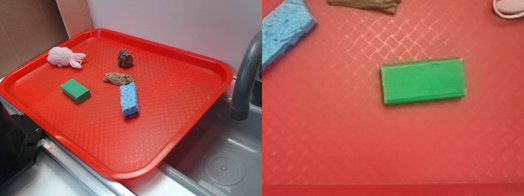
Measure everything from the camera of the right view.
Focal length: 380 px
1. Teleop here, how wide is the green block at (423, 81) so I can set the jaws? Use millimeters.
30 millimeters
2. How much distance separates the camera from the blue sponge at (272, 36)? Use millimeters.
284 millimeters
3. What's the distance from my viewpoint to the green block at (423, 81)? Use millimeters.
286 millimeters
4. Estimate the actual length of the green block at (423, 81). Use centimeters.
6.3 centimeters
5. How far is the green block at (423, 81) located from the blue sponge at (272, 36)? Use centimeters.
11.7 centimeters
